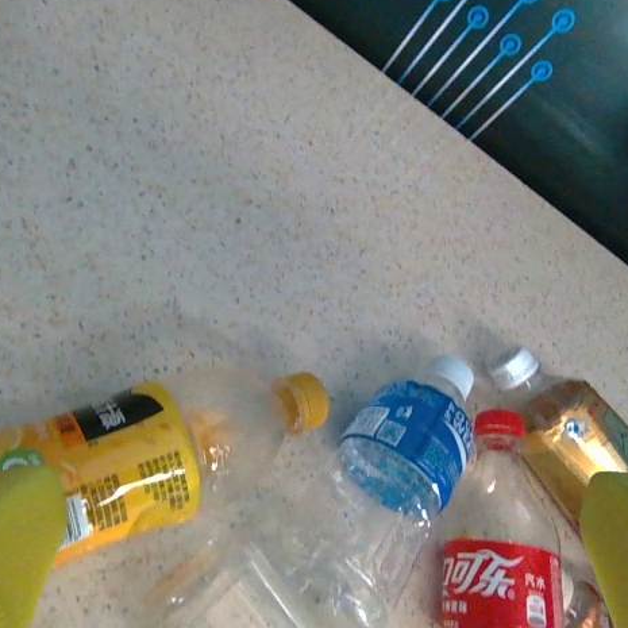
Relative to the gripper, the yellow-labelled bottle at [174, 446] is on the left.
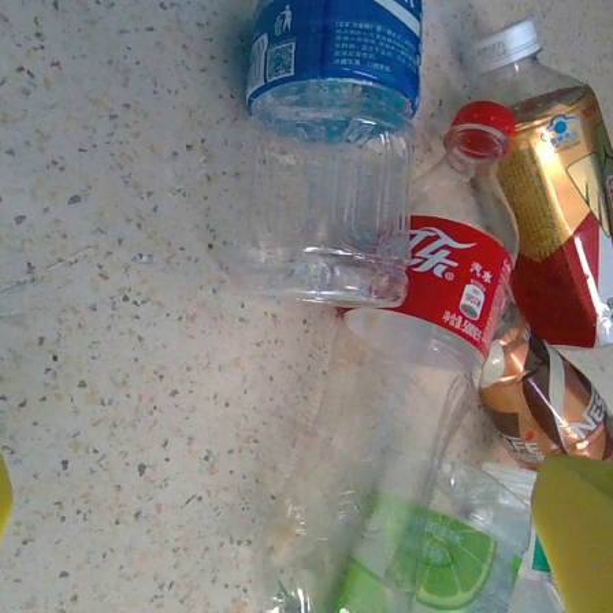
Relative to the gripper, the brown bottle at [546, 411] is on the right.
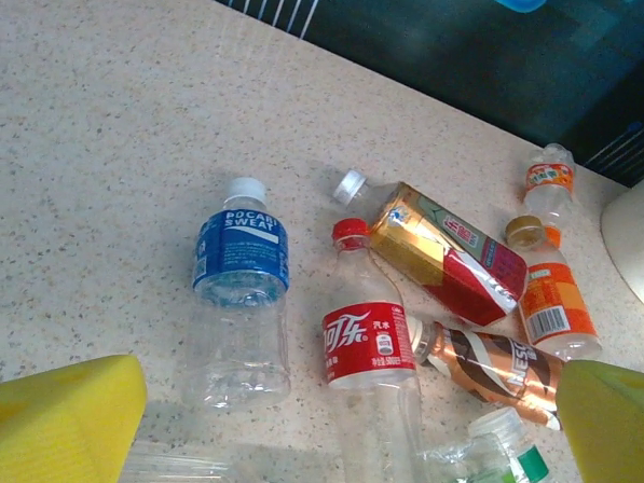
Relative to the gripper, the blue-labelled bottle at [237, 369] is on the left.
